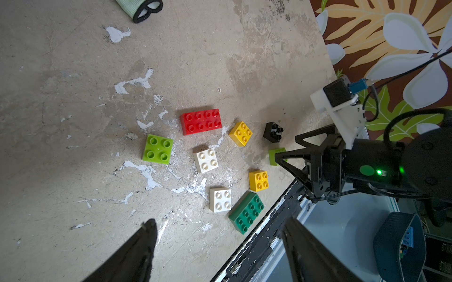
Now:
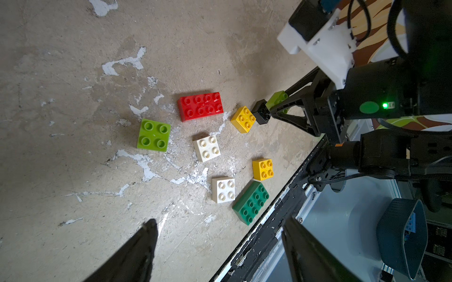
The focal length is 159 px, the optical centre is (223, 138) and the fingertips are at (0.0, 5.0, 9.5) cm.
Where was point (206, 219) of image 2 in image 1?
[203, 227]
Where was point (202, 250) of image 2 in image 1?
[198, 256]
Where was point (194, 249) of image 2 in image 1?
[191, 256]
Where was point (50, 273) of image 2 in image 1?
[60, 273]
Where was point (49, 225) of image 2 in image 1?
[61, 229]
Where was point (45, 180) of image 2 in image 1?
[60, 187]
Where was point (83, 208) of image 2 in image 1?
[92, 214]
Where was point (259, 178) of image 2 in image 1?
[254, 189]
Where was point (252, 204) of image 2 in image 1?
[247, 214]
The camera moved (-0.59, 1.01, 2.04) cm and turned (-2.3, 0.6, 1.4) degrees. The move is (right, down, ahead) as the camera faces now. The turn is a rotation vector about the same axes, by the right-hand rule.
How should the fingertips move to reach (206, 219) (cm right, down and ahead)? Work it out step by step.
Match in image 1: (203, 227)
Lens distortion: small
With the camera's turn undone = (203, 227) rotated by (2.3, -0.6, -1.4) degrees = (204, 219)
Shift in x = 204 - 206 = -2 px, too small to triangulate
Estimated depth ≈ 24.8 cm
Right of the camera ≈ -2.8 cm
Down from the camera ≈ 11.9 cm
From the fingertips = (right, down, depth) - fingertips = (-2.8, 11.9, 24.8) - (0.0, 5.0, 9.5) = (-2.8, 6.9, 15.3) cm
Between the fingers? no
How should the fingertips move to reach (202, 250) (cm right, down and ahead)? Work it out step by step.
Match in image 1: (198, 256)
Lens distortion: small
With the camera's turn undone = (198, 256) rotated by (2.3, -0.6, -1.4) degrees = (200, 247)
Shift in y = 247 - 250 = -3 px, too small to triangulate
Estimated depth ≈ 24.2 cm
Right of the camera ≈ -3.3 cm
Down from the camera ≈ 16.0 cm
From the fingertips = (right, down, depth) - fingertips = (-3.3, 16.0, 24.2) - (0.0, 5.0, 9.5) = (-3.3, 11.0, 14.7) cm
Between the fingers? no
